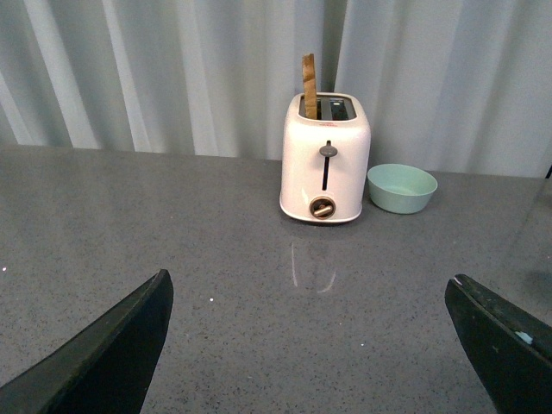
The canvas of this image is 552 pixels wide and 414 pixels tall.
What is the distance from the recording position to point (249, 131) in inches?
30.72

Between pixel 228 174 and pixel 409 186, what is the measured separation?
36.2 cm

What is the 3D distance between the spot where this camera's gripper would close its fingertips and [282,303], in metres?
0.33

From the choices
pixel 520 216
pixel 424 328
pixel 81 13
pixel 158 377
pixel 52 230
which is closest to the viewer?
pixel 158 377

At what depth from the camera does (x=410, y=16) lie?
23.45 inches

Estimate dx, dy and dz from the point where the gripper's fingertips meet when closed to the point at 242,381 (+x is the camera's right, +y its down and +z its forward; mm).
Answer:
(-41, 143, 230)

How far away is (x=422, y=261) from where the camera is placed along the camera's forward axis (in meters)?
0.49

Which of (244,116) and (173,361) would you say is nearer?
(173,361)

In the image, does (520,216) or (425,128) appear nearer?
(520,216)

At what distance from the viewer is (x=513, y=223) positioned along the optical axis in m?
0.58

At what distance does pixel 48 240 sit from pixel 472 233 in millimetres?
666

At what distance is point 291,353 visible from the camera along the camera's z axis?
0.36m

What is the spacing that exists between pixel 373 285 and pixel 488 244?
22.1 centimetres

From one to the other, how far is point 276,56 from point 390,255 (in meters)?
0.43

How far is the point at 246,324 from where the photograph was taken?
390 millimetres

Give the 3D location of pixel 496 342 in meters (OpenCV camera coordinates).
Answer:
(0.052, 0.031, 0.080)

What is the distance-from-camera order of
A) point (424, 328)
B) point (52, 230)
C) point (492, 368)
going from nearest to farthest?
1. point (492, 368)
2. point (424, 328)
3. point (52, 230)

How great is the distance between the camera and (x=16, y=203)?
0.62 metres

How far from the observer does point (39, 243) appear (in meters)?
0.52

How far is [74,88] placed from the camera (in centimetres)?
74.2

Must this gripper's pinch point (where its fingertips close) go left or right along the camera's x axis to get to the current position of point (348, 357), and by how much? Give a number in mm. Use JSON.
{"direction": "right", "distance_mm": 66}

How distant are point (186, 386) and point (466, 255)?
0.42 m

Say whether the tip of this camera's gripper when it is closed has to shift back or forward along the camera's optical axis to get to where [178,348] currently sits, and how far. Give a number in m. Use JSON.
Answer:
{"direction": "forward", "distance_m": 0.261}

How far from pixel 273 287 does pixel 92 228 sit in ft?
1.05

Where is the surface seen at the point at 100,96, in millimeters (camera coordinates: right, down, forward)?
(-396, -262, 771)

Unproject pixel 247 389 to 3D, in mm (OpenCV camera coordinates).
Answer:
(-27, 169, 325)

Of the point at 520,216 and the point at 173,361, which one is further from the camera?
the point at 520,216
